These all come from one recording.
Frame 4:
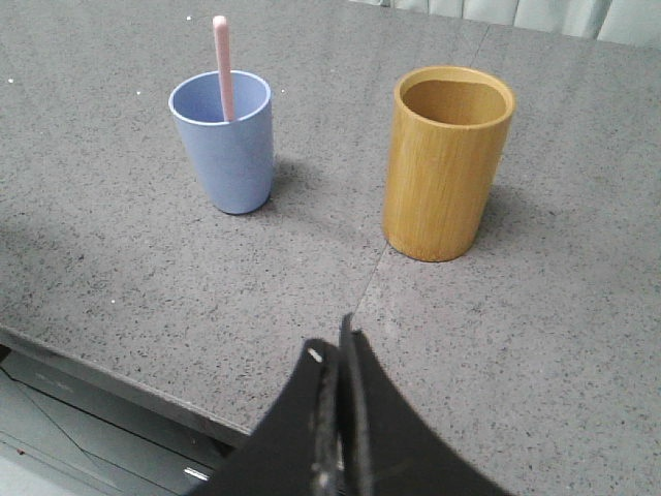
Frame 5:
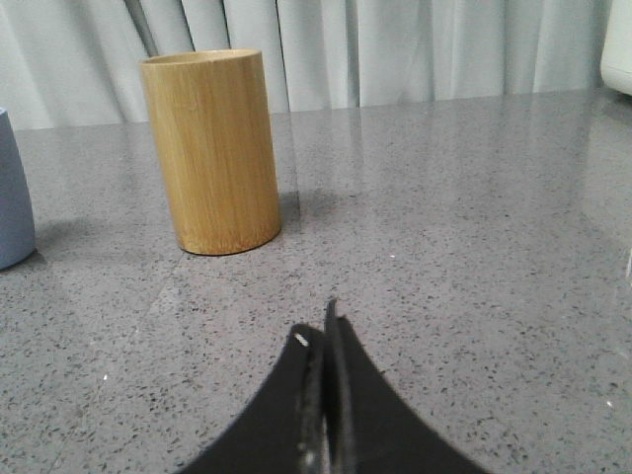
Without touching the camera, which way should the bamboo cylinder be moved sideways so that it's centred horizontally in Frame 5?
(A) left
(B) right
B
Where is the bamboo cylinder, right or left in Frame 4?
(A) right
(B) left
A
